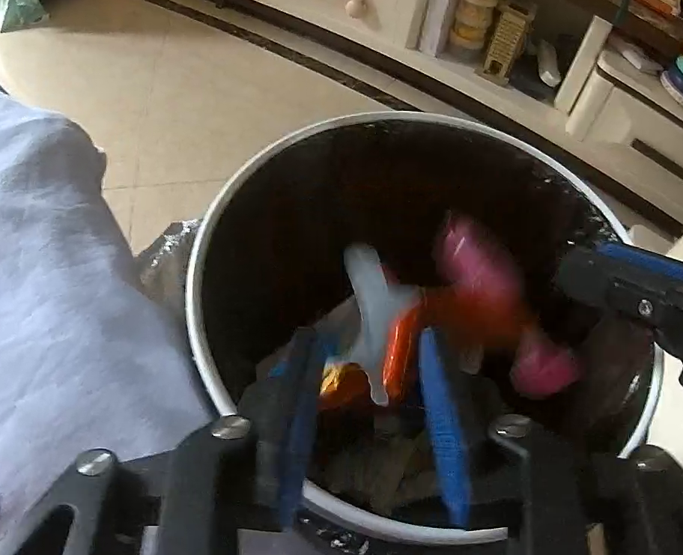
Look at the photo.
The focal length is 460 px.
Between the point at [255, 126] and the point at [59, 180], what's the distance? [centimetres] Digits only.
83.0
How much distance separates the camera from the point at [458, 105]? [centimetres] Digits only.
107.0
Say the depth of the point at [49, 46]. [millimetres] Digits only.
1104
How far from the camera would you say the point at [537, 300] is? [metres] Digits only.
0.243
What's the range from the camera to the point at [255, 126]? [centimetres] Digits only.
99.6
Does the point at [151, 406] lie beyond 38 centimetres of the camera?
no
